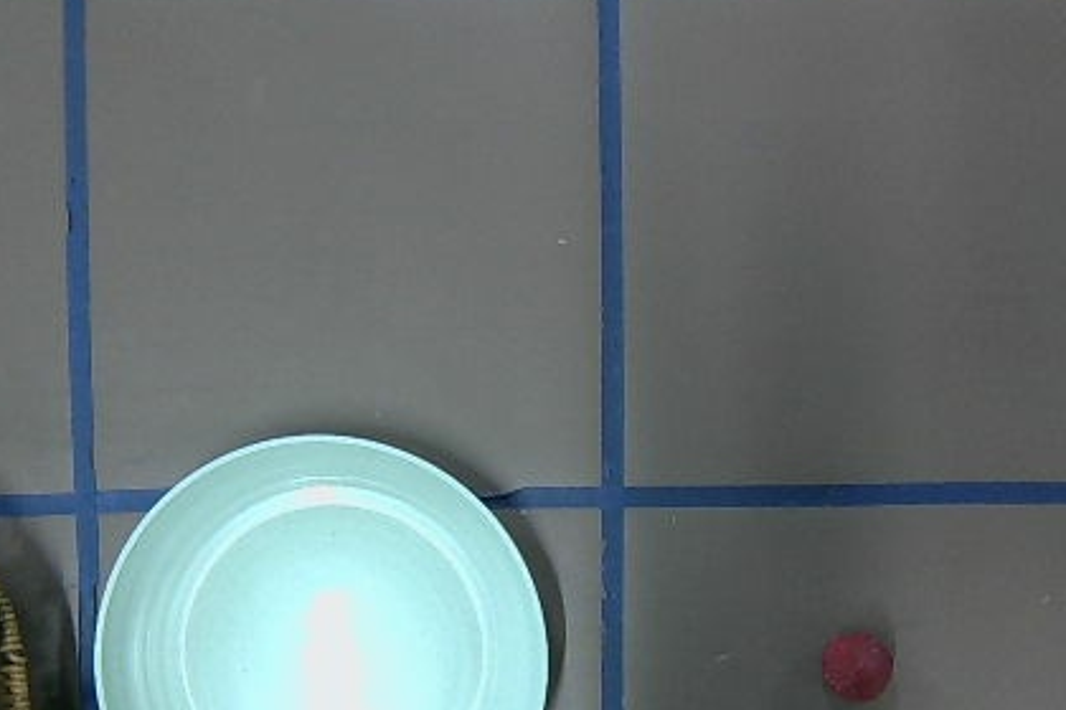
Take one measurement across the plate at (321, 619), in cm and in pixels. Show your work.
Actual span ≈ 19.5 cm
Edge pixels: (100, 610), (544, 703)
Span in pixels = √((544 - 100)² + (703 - 610)²) = 454 px
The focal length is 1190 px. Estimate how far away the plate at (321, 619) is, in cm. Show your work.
Distance from the camera = focal length × actual span / span in pixels = 1190 × 19.5 / 454 = 51.1 cm
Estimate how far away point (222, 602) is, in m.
0.53
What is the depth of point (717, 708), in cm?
53.8
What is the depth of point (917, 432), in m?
0.53
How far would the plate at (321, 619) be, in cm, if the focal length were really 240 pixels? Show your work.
Distance from the camera = focal length × actual span / span in pixels = 240 × 19.5 / 454 = 10.3 cm
